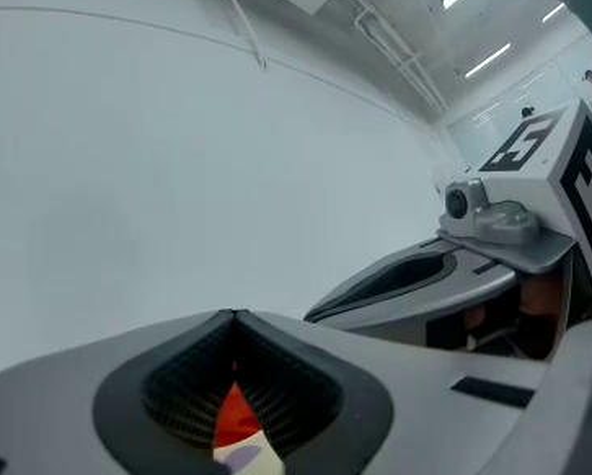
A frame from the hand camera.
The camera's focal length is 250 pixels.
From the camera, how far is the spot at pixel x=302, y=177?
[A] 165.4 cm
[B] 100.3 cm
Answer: B
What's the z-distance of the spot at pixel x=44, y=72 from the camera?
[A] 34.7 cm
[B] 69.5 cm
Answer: A
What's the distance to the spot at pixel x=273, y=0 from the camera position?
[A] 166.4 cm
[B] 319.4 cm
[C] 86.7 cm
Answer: A
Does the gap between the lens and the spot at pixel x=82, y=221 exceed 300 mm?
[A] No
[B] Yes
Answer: B
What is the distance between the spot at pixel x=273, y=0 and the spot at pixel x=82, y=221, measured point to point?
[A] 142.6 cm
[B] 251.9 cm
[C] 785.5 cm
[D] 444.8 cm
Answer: B
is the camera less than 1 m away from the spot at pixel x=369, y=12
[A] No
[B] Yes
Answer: A
